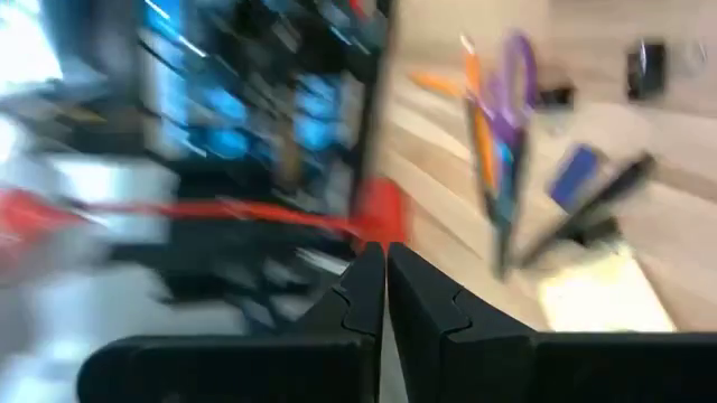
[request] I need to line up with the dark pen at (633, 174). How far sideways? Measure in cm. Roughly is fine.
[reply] Right 17 centimetres
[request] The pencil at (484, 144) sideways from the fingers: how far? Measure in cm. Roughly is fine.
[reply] Right 12 centimetres
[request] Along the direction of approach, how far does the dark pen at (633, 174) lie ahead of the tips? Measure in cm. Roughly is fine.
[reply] Roughly 14 centimetres
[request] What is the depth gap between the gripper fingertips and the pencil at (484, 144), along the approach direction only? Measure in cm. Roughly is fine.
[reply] Roughly 28 centimetres
